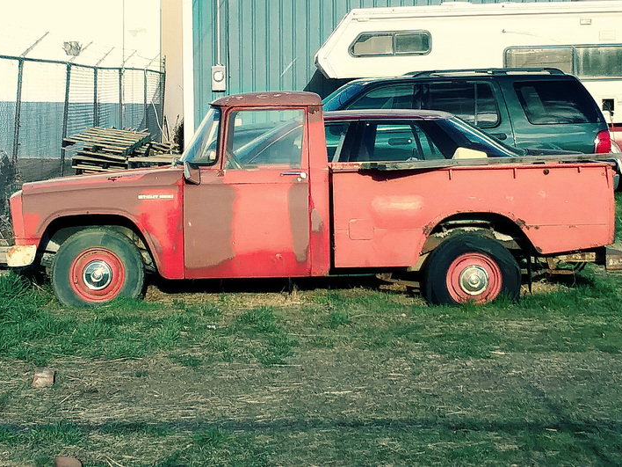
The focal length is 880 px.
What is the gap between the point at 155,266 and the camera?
24.6ft

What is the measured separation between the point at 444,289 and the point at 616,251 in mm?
1451

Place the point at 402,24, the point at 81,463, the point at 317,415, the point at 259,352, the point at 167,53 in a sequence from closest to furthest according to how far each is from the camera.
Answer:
the point at 81,463, the point at 317,415, the point at 259,352, the point at 402,24, the point at 167,53

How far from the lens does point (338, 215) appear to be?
23.0 feet

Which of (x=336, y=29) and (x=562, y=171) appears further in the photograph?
(x=336, y=29)

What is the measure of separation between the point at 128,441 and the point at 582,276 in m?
5.36

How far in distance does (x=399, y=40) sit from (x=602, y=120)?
13.5 ft

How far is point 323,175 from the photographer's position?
23.1 ft

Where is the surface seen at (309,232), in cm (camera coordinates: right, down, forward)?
(-1, -1, 705)

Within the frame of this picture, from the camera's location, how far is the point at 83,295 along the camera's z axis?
23.7 ft

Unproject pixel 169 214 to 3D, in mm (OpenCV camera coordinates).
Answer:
(-1127, -155, 7057)

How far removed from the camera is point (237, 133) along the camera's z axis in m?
7.19

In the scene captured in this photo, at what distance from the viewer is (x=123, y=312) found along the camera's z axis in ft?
22.7

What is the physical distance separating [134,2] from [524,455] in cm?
4345

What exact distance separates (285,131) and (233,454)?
140 inches

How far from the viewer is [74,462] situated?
13.2ft

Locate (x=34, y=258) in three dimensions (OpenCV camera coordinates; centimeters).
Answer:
(-224, 20, 716)

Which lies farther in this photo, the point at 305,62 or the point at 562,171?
the point at 305,62

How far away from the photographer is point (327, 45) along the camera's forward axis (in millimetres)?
14425

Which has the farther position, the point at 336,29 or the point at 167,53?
the point at 167,53

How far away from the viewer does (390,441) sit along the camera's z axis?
438cm

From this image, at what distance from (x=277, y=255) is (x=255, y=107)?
1222 mm

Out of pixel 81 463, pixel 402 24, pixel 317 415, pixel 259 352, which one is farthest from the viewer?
pixel 402 24
